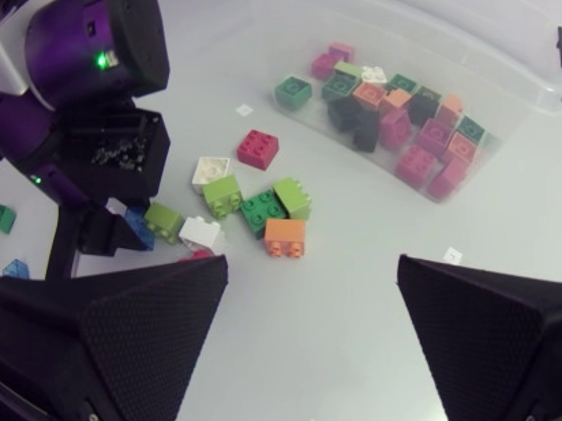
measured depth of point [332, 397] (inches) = 8.2
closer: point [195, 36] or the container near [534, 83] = container near [534, 83]
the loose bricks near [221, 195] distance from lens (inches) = 10.4
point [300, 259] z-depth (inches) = 10.5
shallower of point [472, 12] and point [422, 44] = point [422, 44]
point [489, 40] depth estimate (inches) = 9.3
